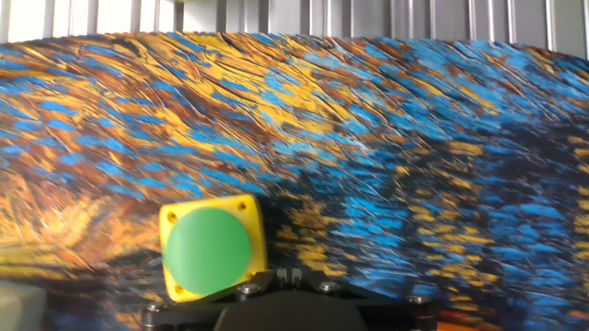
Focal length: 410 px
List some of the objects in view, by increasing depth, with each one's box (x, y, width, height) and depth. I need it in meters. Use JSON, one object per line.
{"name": "yellow box with green button", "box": [160, 195, 107, 107], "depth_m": 0.290}
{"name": "white plastic object", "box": [0, 280, 46, 51], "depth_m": 0.329}

